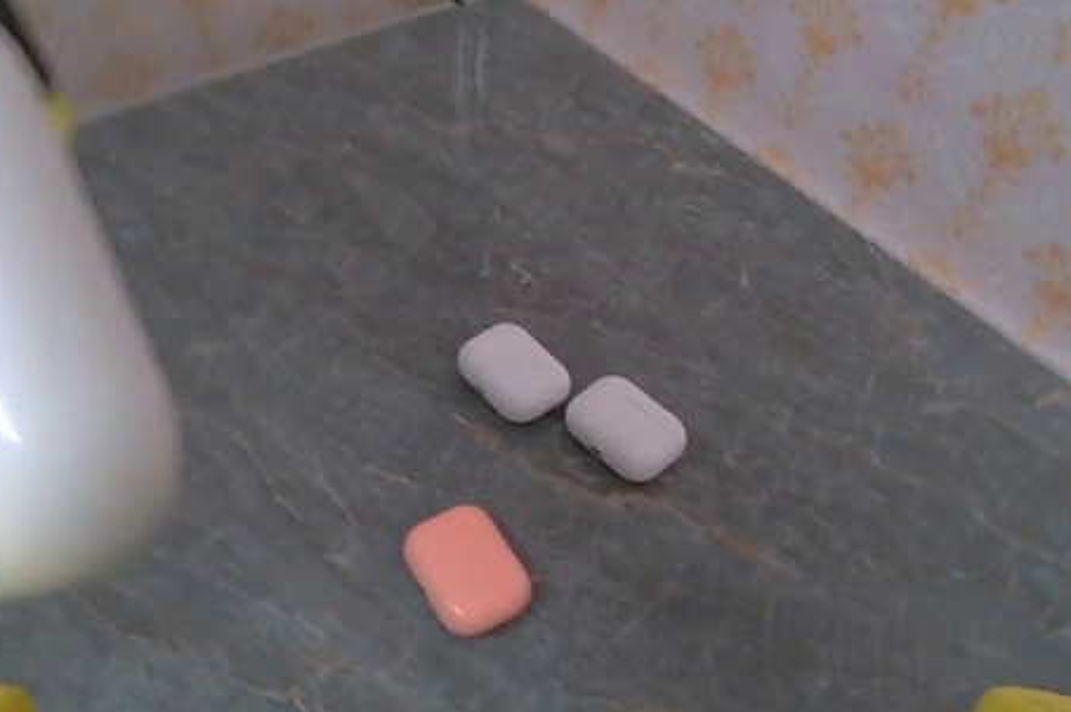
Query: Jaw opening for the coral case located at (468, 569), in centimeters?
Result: ~4 centimeters
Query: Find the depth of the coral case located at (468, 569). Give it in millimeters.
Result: ~411 millimeters
